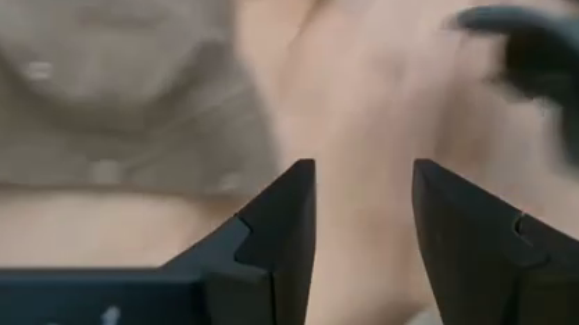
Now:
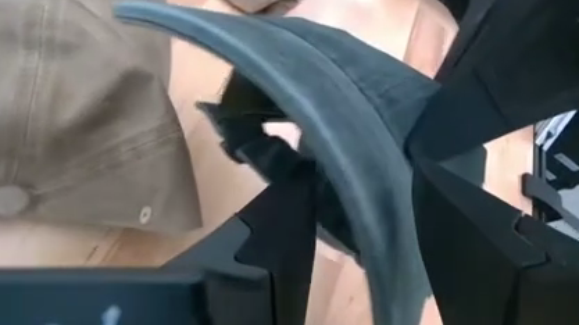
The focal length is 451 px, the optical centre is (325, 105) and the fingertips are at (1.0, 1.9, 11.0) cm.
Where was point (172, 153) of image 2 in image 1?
[251, 120]
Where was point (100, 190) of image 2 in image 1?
[184, 160]
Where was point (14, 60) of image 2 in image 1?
[98, 38]
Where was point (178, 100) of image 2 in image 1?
[250, 65]
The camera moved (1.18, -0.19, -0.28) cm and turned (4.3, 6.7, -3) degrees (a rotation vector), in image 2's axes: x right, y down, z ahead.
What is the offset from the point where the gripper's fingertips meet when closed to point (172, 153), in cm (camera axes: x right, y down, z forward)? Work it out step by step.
Match in image 1: (251, 120)
Lens distortion: small
Corrected for the turn = (251, 120) rotated by (-4.3, -6.7, 3) degrees = (193, 149)
Disparity in x = 193 − 172 = 21 px
Pixels from centre = 193 − 325 = -132 px
Depth = (focal length × move right − pixels from centre × move ahead) / disparity = (451 × 1.18 − (-132) × (-0.28)) / 21 = (532.18 − 36.96) / 21 = 495.22 / 21 = 23.6 cm
Right of the camera = (x − centre x) × depth / focal length = (172 − 325) × 23.6 / 451 = -8.0 cm
Down from the camera = (y − centre y) × depth / focal length = (153 − 105) × 23.6 / 451 = 2.5 cm
From the fingertips = (right, down, depth) − fingertips = (-8.0, 2.5, 23.6) − (1.0, 1.9, 11.0) = (-9.0, 0.6, 12.6) cm
Is that point where the fingertips would close? no
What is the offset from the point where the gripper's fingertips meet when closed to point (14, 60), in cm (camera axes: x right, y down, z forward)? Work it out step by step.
Match in image 1: (98, 38)
Lens distortion: small, but the parallax is too slight for a reliable depth
Depth by eye ≈ 21.0 cm
Right of the camera ≈ -14.7 cm
Down from the camera ≈ -2.1 cm
From the fingertips = (right, down, depth) − fingertips = (-14.7, -2.1, 21.0) − (1.0, 1.9, 11.0) = (-15.7, -4.0, 10.0) cm
Is that point where the fingertips would close? no
